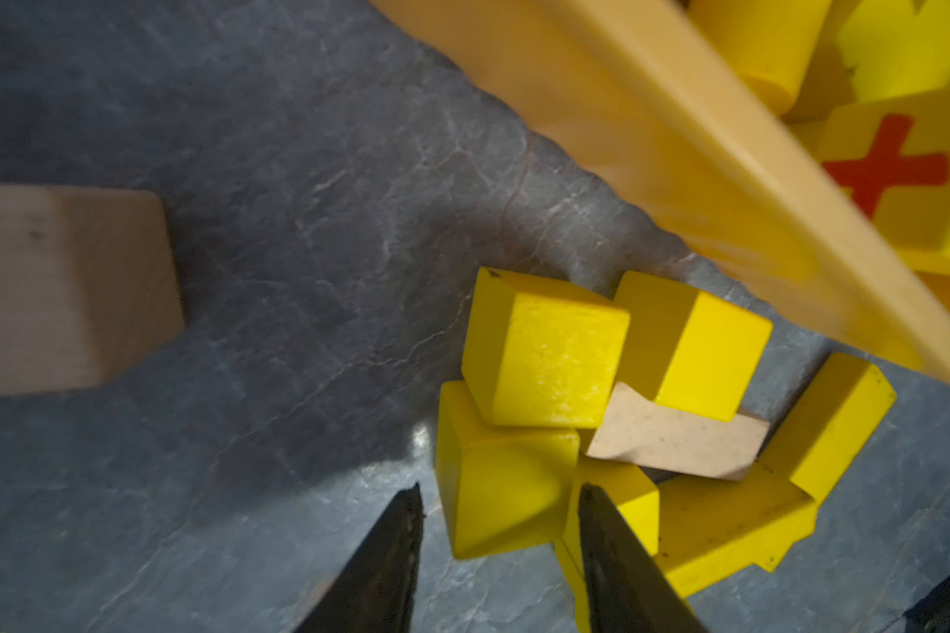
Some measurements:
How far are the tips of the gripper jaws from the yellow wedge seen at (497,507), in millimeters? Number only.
12
